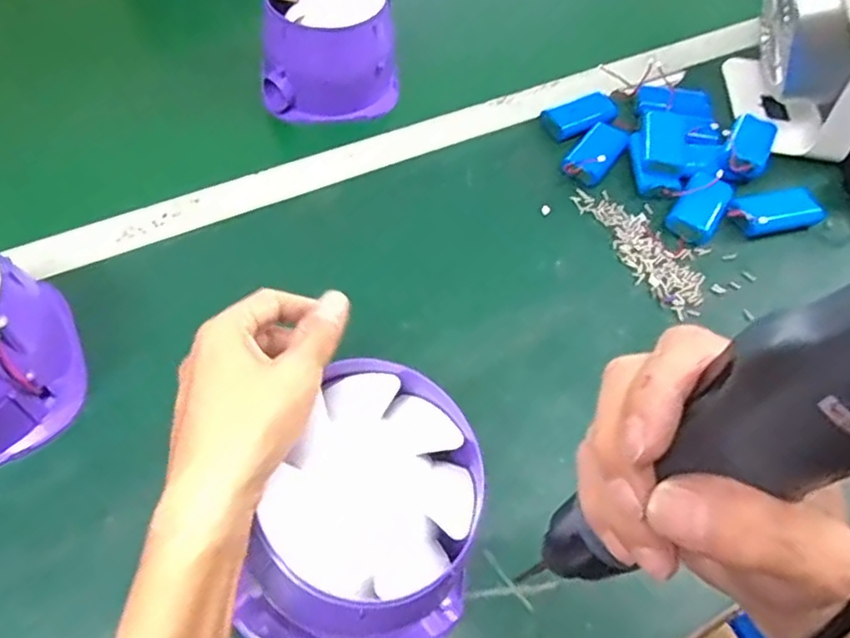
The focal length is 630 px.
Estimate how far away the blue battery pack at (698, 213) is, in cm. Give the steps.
Endpoints: (720, 178), (681, 239)
Real size ~ 6.3 cm
Size in pixels = sqrt((720 - 681)**2 + (239 - 178)**2) = 72 px
Distance = focal length * real size / size in pixels = 630 * 6.3 / 72 = 55.1 cm
